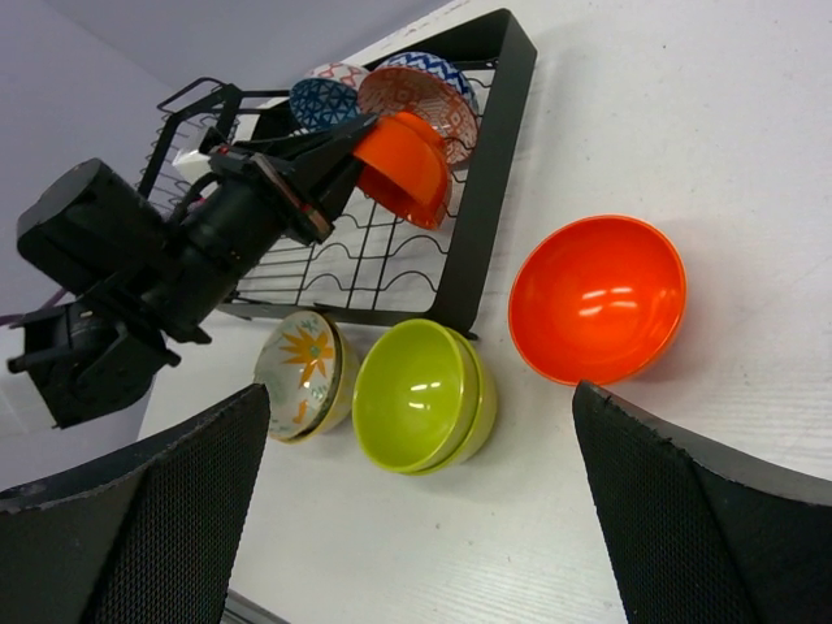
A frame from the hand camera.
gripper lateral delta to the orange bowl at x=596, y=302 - 114 mm to the right
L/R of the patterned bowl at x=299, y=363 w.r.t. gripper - Left
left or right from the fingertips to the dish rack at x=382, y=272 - Left
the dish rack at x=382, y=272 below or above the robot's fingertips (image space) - Above
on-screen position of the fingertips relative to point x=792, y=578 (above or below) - Above
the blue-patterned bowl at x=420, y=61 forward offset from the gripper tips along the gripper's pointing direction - 351 mm
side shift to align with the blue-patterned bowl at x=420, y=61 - 4 mm to the left
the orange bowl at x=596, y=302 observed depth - 341 mm
